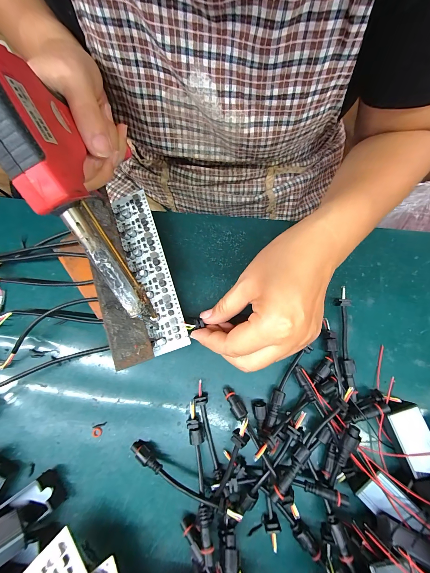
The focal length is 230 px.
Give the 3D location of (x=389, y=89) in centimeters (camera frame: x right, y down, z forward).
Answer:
(14.3, -16.2, 18.8)

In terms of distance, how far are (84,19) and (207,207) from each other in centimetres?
19.7

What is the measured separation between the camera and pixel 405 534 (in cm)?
16.4

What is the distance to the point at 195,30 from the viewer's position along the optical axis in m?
0.169

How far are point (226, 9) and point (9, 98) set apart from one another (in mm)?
147

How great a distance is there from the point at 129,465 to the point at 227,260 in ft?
0.724

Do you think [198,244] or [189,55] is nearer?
[189,55]

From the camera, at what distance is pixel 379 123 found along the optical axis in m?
0.226

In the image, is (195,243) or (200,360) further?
(195,243)

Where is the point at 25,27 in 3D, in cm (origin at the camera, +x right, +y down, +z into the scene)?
(-16.8, -22.9, 20.5)

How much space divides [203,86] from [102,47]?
90 millimetres

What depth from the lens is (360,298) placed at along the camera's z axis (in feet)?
0.784

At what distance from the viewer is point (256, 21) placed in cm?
15.5

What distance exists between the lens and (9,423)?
22.1 cm

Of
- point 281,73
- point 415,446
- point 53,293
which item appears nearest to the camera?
point 281,73

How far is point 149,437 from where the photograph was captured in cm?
21.5

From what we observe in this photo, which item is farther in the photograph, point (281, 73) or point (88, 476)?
point (88, 476)

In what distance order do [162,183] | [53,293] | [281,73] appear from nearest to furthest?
1. [281,73]
2. [53,293]
3. [162,183]

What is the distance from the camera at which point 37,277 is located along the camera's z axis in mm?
262

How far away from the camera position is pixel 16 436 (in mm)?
220

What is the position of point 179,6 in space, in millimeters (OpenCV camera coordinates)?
(-25, -194, 160)

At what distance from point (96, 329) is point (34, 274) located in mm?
99

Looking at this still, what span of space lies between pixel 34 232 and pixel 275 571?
1.345ft
